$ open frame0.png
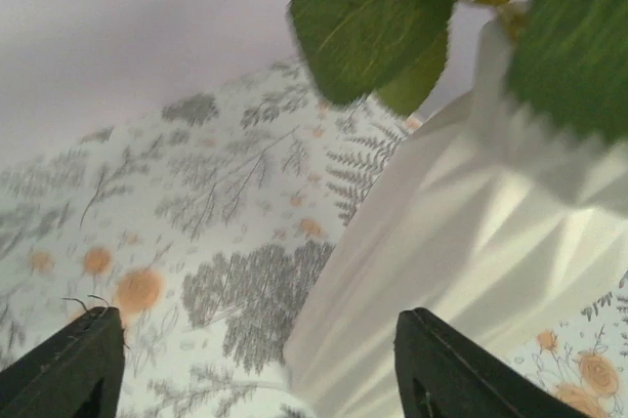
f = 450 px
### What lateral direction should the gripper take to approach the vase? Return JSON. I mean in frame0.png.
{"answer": "right"}

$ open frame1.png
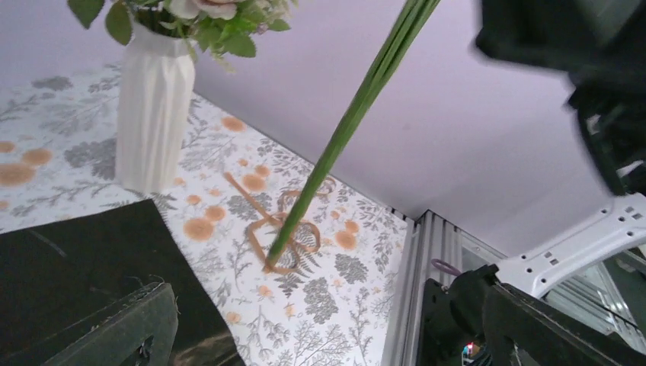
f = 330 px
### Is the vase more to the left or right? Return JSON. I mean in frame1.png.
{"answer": "left"}

